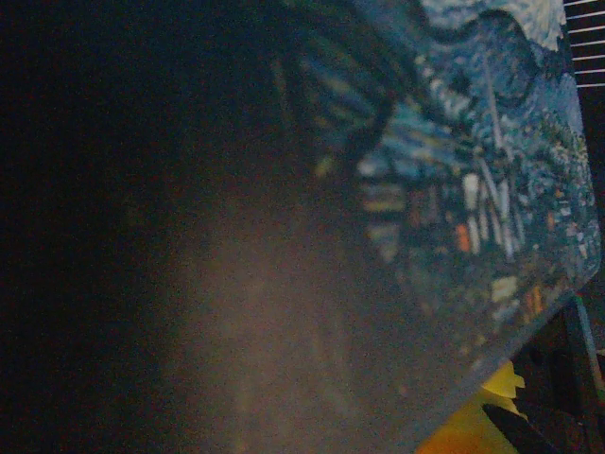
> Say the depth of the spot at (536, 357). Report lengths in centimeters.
12.4
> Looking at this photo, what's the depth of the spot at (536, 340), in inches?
5.0
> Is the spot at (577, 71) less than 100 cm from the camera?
yes
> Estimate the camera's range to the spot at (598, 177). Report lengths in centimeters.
50.9
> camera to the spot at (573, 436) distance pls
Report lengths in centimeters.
11.0
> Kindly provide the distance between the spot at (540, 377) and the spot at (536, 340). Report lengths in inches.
0.5
